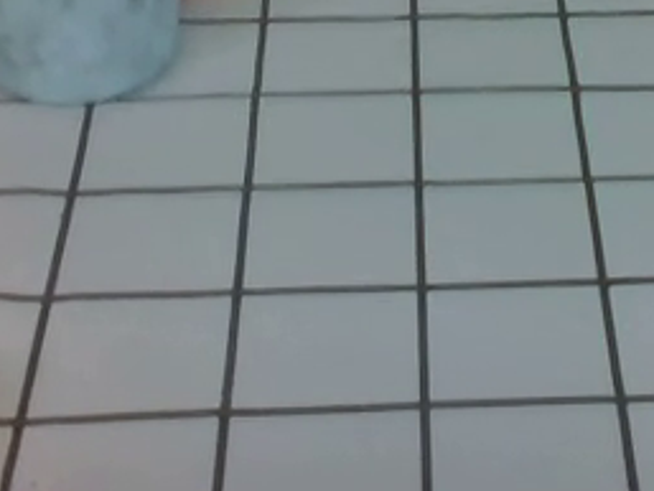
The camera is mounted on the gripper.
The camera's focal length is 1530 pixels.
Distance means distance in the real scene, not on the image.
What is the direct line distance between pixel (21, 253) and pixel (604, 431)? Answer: 0.156 m.
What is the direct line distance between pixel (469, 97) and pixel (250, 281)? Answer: 0.092 m.
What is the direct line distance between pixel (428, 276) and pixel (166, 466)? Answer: 0.084 m.
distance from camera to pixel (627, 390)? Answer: 0.370 m.
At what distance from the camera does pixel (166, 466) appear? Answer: 0.358 m.
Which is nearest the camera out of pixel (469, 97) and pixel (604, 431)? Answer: Pixel (604, 431).
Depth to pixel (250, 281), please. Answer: 0.399 m.
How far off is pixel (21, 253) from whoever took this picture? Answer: 0.409 m.
